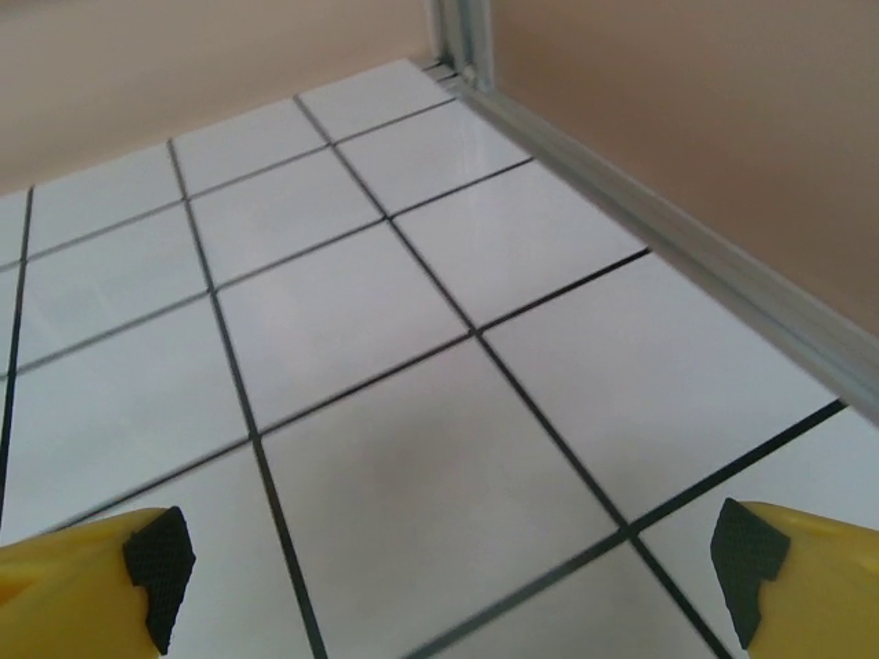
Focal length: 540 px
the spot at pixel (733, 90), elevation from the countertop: 38 millimeters
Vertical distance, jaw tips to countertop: 83 millimeters
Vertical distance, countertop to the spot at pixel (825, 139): 35 millimeters
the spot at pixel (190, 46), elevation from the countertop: 46 millimeters
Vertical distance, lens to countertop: 175 millimeters
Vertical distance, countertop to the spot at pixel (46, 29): 80 millimeters
